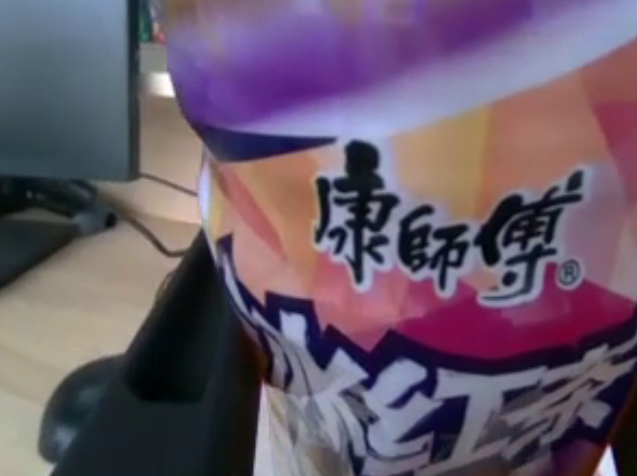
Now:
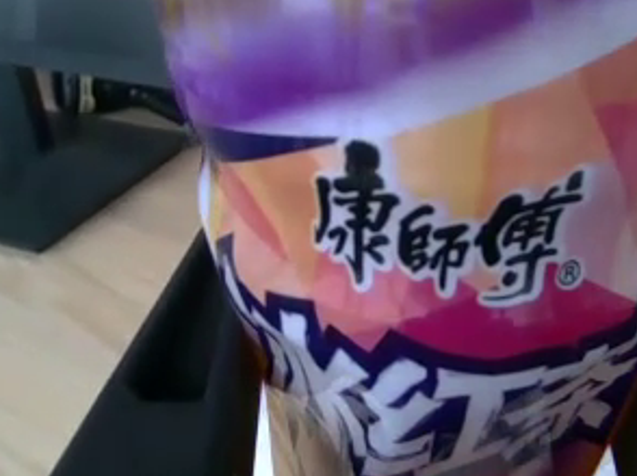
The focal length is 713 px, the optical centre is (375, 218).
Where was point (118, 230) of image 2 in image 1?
[13, 304]
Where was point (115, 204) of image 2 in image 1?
[12, 284]
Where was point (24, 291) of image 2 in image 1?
out of view
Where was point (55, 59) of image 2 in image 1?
out of view
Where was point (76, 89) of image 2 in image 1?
out of view
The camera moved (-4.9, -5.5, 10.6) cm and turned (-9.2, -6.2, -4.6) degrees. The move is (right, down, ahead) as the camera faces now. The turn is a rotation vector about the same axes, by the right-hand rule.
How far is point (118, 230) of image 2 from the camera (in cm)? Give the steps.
Match in image 1: (13, 304)
Lens distortion: small
With the camera's turn undone = (13, 304) rotated by (9.2, 6.2, 4.6) degrees = (105, 163)
Disparity in y = 163 - 230 = -67 px
Pixels from centre = 163 - 218 = -55 px
Depth = (focal length · move down - pixels from centre · move ahead) / disparity = (713 · (-5.5) - (-55) · 10.6) / (-67) = (-3921.5 - (-583)) / (-67) = -3338.5 / (-67) = 49.8 cm
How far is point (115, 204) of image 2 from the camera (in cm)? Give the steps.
Match in image 1: (12, 284)
Lens distortion: small
With the camera's turn undone = (12, 284) rotated by (9.2, 6.2, 4.6) degrees = (105, 144)
Disparity in y = 144 - 204 = -60 px
Pixels from centre = 144 - 218 = -74 px
Depth = (focal length · move down - pixels from centre · move ahead) / disparity = (713 · (-5.5) - (-74) · 10.6) / (-60) = (-3921.5 - (-784.4)) / (-60) = -3137.1 / (-60) = 52.3 cm
